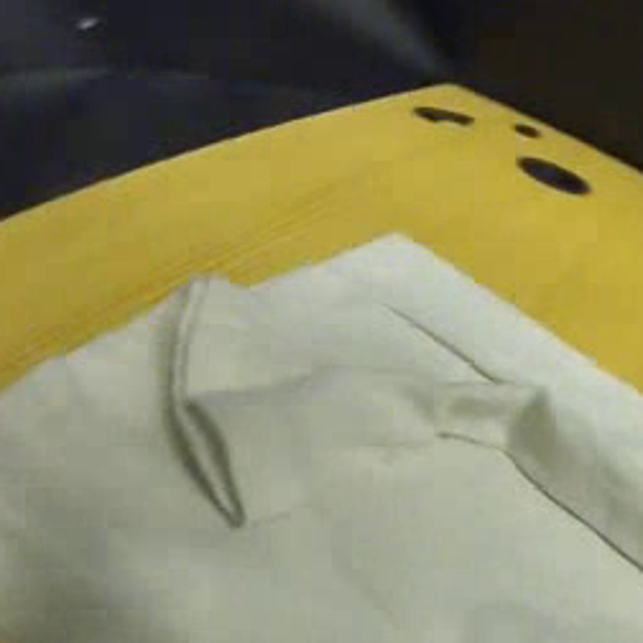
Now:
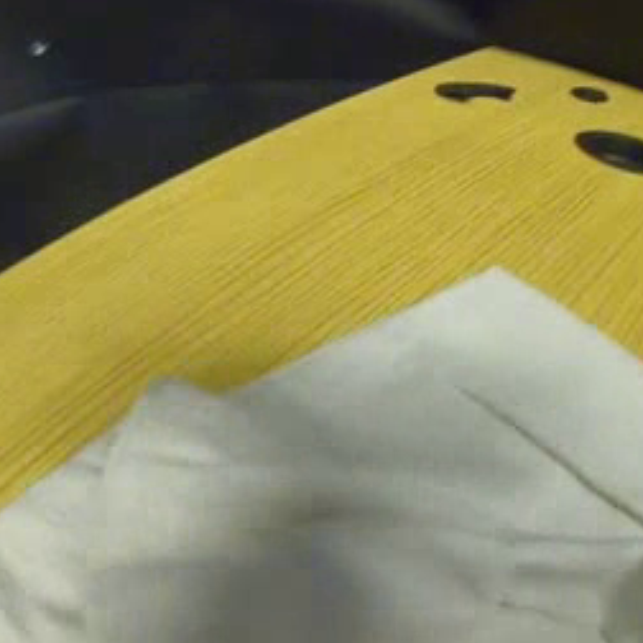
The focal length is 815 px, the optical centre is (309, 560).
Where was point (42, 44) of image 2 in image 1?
[91, 20]
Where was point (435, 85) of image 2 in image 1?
[413, 106]
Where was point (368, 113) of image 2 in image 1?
[358, 119]
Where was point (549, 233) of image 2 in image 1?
[486, 229]
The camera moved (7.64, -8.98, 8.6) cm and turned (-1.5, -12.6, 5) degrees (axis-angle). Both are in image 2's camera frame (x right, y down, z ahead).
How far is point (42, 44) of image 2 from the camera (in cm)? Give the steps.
Same point in image 1: (91, 20)
Lens distortion: too large to triangulate
Depth ≈ 41.6 cm
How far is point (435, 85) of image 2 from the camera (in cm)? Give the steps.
Same point in image 1: (413, 106)
Lens distortion: too large to triangulate
Depth ≈ 41.8 cm
